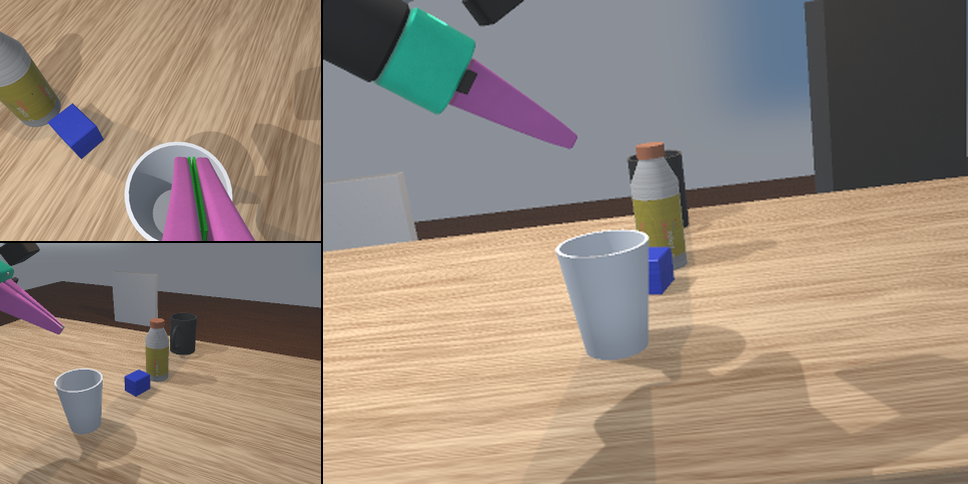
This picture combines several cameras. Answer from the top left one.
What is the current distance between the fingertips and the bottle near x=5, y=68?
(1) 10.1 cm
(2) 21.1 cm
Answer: 2
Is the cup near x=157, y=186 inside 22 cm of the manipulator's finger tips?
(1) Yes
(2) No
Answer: 1
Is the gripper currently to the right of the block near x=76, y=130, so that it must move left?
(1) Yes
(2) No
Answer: 1
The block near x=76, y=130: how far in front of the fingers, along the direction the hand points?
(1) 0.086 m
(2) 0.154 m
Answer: 2
